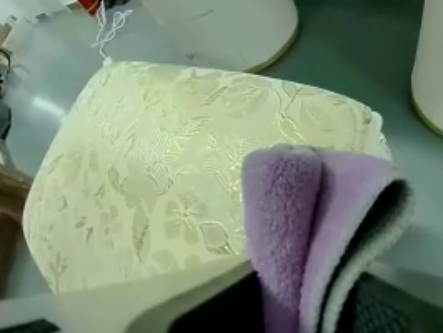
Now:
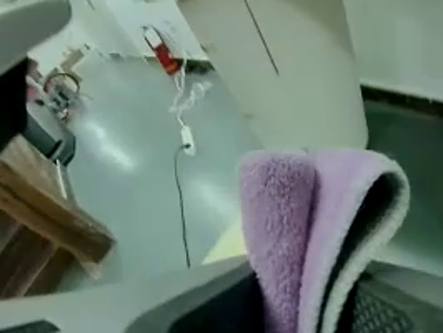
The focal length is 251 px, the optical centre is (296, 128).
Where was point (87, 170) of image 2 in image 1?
[24, 135]
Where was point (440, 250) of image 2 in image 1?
[389, 126]
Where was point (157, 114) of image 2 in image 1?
[82, 56]
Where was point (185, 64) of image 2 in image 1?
out of view
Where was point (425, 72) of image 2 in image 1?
out of view
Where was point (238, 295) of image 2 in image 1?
on the gripper
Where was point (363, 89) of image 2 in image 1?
out of view
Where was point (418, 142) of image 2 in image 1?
[355, 19]
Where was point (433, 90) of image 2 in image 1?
out of view
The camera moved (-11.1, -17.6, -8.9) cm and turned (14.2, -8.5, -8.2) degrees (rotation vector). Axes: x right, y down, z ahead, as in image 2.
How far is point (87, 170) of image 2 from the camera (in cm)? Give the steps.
In image 1: (24, 135)
Lens distortion: too large to triangulate
Depth by eye ≈ 151.4 cm
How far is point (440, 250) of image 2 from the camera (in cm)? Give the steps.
In image 1: (389, 126)
Lens distortion: too large to triangulate
Depth by eye ≈ 62.3 cm
